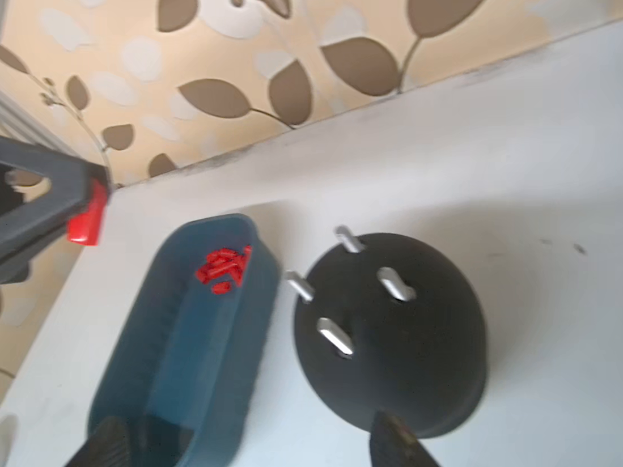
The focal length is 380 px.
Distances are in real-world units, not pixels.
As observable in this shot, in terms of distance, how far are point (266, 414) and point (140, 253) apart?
36.3 cm

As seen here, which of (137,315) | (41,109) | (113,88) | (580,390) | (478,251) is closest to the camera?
(580,390)

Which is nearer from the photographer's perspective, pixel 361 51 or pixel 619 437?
pixel 619 437

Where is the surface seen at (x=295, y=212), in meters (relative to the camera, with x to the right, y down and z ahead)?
(-0.021, -0.024, 0.455)

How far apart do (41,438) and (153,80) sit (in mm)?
507

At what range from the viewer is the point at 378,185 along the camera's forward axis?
414mm

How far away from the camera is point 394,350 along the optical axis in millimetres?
225

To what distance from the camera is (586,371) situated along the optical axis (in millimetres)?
262

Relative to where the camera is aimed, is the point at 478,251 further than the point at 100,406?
No

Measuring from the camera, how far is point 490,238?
33.0cm

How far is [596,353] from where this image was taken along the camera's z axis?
0.866 feet

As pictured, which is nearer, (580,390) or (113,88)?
(580,390)

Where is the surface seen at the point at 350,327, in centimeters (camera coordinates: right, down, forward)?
(2.0, 5.0, 23.0)

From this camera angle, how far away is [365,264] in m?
0.243

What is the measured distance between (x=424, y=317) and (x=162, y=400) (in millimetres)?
312

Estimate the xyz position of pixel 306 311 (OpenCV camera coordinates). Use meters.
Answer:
(-0.004, 0.045, 0.241)

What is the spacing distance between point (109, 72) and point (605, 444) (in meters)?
0.661

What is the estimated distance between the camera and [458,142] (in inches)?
15.48

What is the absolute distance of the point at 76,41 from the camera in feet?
1.675

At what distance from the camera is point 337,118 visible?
1.667 ft

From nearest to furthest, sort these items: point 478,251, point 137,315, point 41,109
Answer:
point 478,251, point 137,315, point 41,109

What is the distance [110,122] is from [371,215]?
0.516 meters

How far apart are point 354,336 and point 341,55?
356 millimetres
